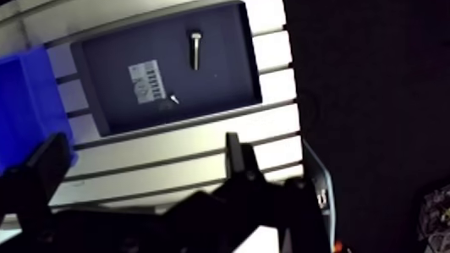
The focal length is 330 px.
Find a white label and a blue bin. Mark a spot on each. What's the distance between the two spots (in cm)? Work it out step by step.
White label: pixel (144, 71), depth ~ 39.3 cm
Blue bin: pixel (9, 86), depth ~ 39.7 cm
Offset in the image plane ~ 20.0 cm
Depth offset = 39.7 - 39.3 = 0.4 cm
Straight-line distance = sqrt(offset in the image plane**2 + depth offset**2) = sqrt(20.0**2 + 0.4**2) = 20.0 cm
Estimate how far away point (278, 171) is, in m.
0.463
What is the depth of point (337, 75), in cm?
143.3
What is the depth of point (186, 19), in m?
0.372
